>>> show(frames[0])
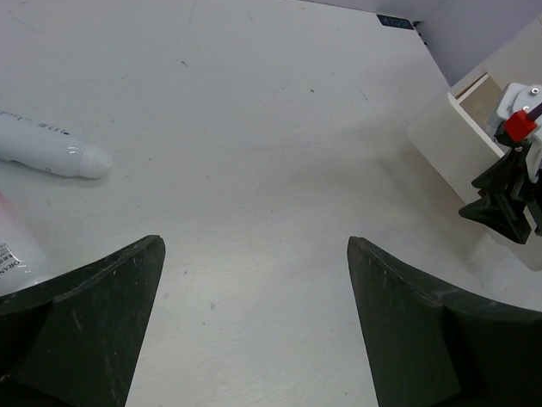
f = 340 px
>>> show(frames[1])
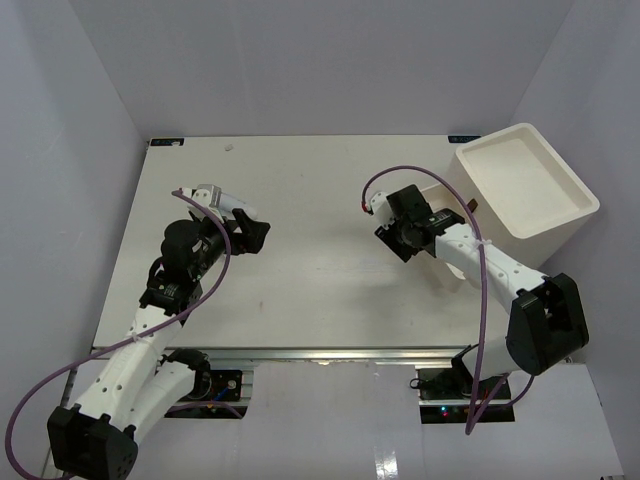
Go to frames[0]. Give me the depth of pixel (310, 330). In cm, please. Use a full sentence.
The z-distance from the camera to pixel (310, 330) is 37.9 cm.
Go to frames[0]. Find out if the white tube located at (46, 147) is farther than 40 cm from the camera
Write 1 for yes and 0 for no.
0
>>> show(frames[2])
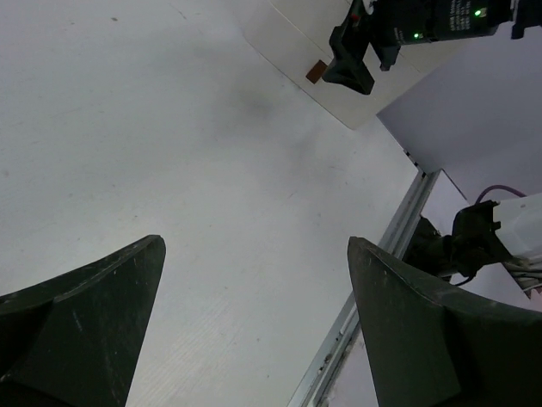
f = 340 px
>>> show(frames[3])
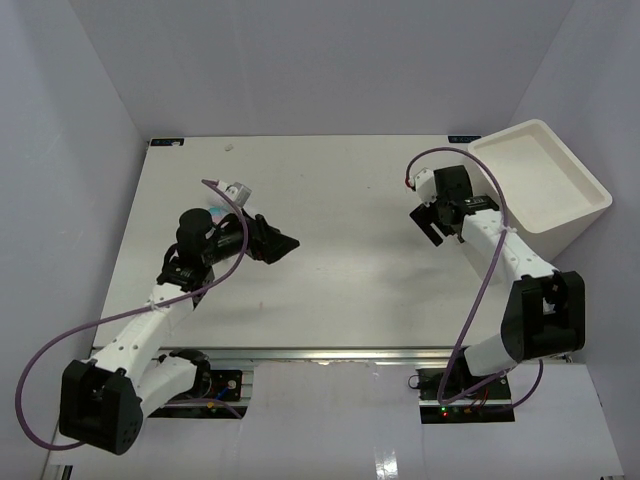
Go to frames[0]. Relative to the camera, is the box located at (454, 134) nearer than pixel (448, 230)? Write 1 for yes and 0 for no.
1
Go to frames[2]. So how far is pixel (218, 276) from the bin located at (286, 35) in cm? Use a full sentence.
The direct distance between pixel (218, 276) and the bin located at (286, 35) works out to 40.0 cm.
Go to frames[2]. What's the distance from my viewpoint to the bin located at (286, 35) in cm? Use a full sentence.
The z-distance from the camera to the bin located at (286, 35) is 54.3 cm.
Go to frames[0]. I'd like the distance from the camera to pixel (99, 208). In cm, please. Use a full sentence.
From the lens, pixel (99, 208) is about 34.3 cm away.
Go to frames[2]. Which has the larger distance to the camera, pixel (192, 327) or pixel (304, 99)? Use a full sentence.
For pixel (192, 327) versus pixel (304, 99), the deeper object is pixel (304, 99).
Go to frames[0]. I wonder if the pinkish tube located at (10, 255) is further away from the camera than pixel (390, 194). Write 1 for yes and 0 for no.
0
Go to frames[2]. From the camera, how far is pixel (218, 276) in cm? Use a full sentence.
The distance from the camera to pixel (218, 276) is 36.8 cm.
